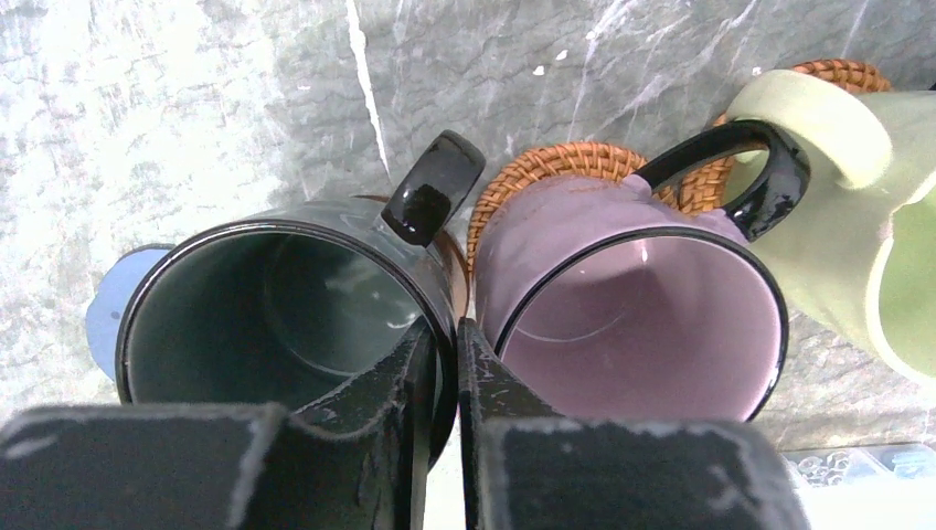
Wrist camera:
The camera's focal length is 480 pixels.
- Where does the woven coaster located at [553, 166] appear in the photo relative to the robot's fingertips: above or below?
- Above
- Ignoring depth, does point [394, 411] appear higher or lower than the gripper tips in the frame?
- Lower
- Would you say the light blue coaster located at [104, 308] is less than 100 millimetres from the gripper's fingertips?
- No
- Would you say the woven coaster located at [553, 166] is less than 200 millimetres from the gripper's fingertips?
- Yes
